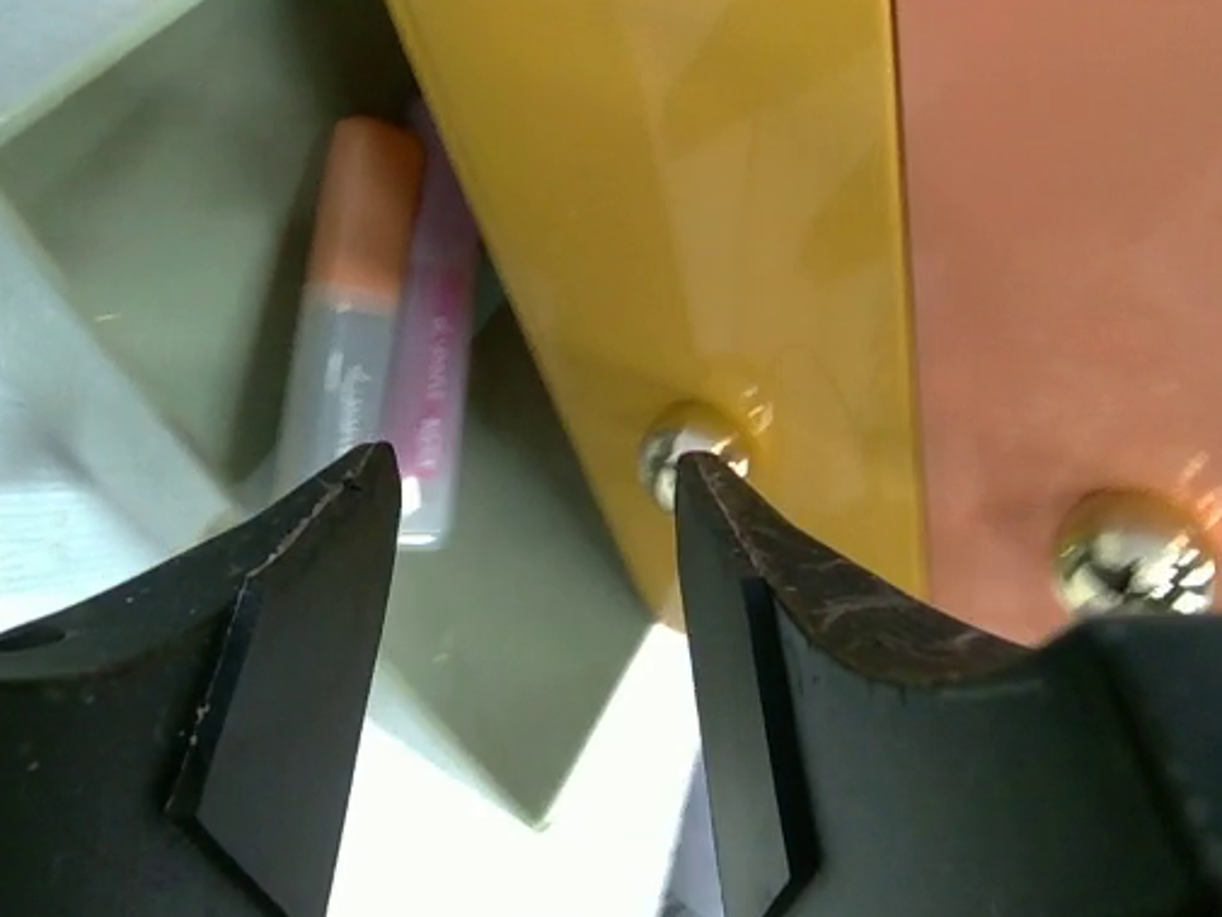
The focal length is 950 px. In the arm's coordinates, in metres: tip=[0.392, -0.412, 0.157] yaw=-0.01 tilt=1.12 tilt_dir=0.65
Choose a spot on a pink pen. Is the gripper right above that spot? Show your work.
Pink pen: pixel (427, 388)
Spot straight below the gripper: (58, 344)
Error right in the image ≈ 0.059 m
Error up in the image ≈ -0.016 m
Image right, in the arm's axes = (cos(yaw), sin(yaw)) = (cos(-0.01), sin(-0.01)) = (1.000, -0.010)
Image up, in the arm's axes = (-sin(yaw), cos(yaw)) = (0.010, 1.000)
Move = error right × image right + error up × image up = 0.059 × (1.000, -0.010) + (-0.016) × (0.010, 1.000) = (0.059, -0.017) m
Goal = tip + move = (0.392, -0.412) + (0.059, -0.017) = (0.451, -0.429) m
Length of the move = √(0.059² + (-0.017)²) = 0.061 m
Lined up (within 0.02 m)? 0.061 ≥ 0.02, so no
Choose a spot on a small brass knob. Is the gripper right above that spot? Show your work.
Small brass knob: pixel (690, 427)
Spot straight below the gripper: (58, 344)
Error right in the image ≈ 0.040 m
Error up in the image ≈ -0.005 m
Image right, in the arm's axes = (cos(yaw), sin(yaw)) = (cos(-0.01), sin(-0.01)) = (1.000, -0.010)
Image up, in the arm's axes = (-sin(yaw), cos(yaw)) = (0.010, 1.000)
Move = error right × image right + error up × image up = 0.040 × (1.000, -0.010) + (-0.005) × (0.010, 1.000) = (0.040, -0.005) m
Goal = tip + move = (0.392, -0.412) + (0.040, -0.005) = (0.432, -0.417) m
Length of the move = √(0.040² + (-0.005)²) = 0.040 m
Lined up (within 0.02 m)? 0.040 ≥ 0.02, so no
